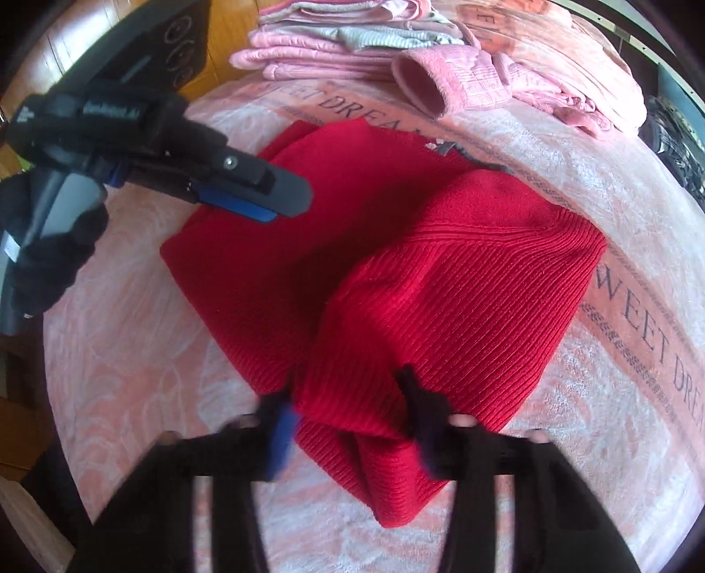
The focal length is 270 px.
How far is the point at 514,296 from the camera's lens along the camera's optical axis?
13.5 cm

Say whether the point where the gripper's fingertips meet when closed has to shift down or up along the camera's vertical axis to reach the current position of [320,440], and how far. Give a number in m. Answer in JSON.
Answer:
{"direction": "down", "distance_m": 0.031}

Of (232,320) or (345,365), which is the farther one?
(232,320)

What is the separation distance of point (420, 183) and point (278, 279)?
0.145m

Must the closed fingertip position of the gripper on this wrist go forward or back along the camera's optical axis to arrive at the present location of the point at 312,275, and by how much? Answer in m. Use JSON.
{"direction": "forward", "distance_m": 0.048}

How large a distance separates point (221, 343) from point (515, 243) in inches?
8.05

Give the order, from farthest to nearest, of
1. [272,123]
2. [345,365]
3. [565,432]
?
[272,123] > [565,432] > [345,365]

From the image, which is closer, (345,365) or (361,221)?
(345,365)

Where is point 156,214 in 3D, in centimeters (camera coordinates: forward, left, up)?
(25.6, 24.0, 10.5)

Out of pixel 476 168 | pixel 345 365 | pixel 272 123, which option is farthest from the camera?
pixel 272 123

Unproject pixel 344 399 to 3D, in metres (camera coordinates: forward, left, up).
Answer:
(0.098, 0.003, -0.037)

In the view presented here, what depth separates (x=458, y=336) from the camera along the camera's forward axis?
129 mm

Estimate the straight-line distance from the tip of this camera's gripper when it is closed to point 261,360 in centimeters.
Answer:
5.9

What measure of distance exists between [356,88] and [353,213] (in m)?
0.320

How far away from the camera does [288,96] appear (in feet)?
1.158

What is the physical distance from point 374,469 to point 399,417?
0.091ft

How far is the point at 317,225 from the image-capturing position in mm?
199

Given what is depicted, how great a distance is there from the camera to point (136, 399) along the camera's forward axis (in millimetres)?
165

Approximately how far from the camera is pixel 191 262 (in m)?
0.192

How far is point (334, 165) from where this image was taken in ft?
0.753

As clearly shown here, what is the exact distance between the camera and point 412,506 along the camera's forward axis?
102mm

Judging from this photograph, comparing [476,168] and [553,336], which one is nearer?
[553,336]

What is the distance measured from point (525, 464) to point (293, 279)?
16.2 cm

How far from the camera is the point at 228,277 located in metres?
0.180

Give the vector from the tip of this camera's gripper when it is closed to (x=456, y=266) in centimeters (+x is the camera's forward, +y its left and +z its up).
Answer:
(1.4, -5.7, 5.6)

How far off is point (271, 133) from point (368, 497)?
1.297ft

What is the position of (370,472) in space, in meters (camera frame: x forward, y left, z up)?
(0.100, -0.008, -0.074)
